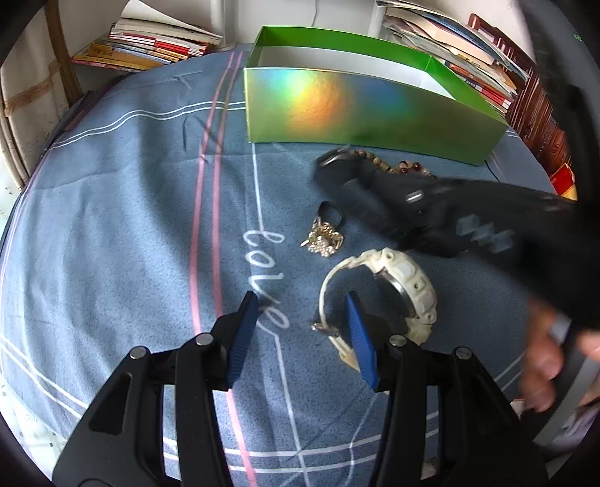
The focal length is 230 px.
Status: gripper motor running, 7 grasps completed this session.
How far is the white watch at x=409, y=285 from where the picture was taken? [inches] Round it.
4 in
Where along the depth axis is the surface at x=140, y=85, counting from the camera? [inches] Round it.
10 in
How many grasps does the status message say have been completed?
7 grasps
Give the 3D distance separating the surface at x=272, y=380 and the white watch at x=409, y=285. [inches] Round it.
3 in
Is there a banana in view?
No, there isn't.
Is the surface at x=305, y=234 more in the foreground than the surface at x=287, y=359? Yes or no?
no
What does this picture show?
A gripper with blue-padded jaws reaches toward a white watch on a cloth-covered table, with small jewelry, an open shiny box and stacks of books and papers beyond it.
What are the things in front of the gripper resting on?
A blue-grey cloth with lines.
